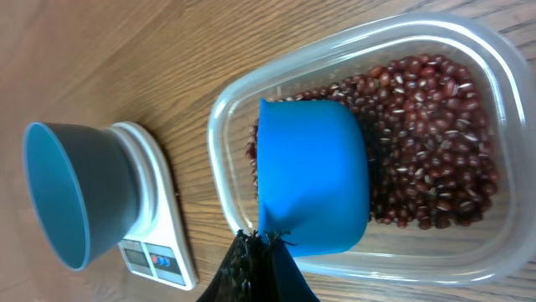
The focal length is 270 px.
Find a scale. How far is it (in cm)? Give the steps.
Position in the image: (153, 247)
Endpoints: (122, 122), (163, 282)
Size in pixels = sqrt((163 - 122)^2 + (282 - 122)^2) = 165 px
True size: about 21.7 cm
Distance from the camera = focal length * true size / size in pixels = 270 * 21.7 / 165 = 35.5 cm
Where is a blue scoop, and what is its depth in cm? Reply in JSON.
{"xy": [311, 155], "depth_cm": 11.3}
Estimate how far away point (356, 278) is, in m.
0.212
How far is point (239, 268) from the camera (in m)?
0.068
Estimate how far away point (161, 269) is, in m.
0.357
